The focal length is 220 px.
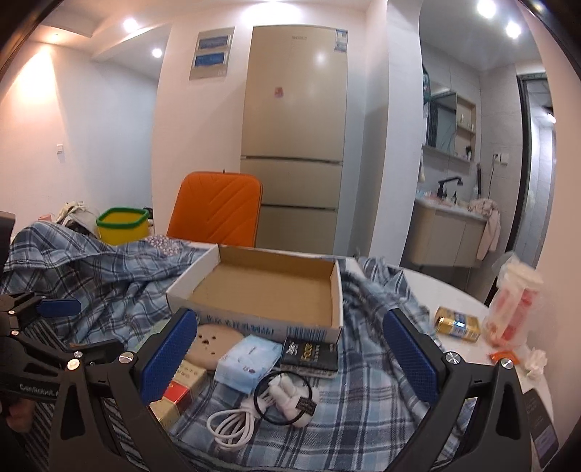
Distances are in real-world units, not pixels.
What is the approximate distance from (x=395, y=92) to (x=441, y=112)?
0.767 metres

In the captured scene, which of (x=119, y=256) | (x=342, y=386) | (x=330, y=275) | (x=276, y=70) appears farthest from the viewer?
(x=276, y=70)

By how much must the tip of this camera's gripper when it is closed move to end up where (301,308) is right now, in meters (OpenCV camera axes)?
(0.016, 0.064, 0.211)

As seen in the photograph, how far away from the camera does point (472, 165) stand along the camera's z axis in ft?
4.668

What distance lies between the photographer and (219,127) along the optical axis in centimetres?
144.1

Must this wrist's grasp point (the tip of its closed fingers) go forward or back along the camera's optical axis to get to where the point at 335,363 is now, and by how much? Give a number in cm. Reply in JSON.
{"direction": "forward", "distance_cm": 8.8}

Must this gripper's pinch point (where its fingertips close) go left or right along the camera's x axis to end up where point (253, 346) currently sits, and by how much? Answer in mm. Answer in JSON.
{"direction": "left", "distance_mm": 41}

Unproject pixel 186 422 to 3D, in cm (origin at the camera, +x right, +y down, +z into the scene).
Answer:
(-9.5, 16.2, 13.8)

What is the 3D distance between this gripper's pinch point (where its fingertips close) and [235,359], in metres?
0.113

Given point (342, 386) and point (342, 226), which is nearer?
point (342, 386)

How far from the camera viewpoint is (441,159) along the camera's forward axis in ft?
4.766

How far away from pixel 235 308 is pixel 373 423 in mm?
249

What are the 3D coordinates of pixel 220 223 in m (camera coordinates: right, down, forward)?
(-0.200, -0.062, 0.620)

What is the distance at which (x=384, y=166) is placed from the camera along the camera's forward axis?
1.121 meters

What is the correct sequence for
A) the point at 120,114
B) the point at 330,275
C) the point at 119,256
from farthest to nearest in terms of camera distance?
the point at 120,114
the point at 330,275
the point at 119,256

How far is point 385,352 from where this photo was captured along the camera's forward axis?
0.247 meters

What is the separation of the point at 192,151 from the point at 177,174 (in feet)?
0.736

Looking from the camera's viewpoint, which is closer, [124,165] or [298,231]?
[298,231]

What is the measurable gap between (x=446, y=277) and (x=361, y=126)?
1628 mm

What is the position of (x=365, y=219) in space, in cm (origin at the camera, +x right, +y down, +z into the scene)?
(49.5, -16.6, 141.6)

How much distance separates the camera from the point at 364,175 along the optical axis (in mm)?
1447

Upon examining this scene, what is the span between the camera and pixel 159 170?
1.561 metres

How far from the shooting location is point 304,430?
0.154 metres

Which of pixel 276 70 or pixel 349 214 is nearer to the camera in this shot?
pixel 276 70

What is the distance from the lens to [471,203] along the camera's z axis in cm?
131.9

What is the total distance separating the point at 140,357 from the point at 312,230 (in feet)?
3.753

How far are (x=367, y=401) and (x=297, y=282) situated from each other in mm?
254
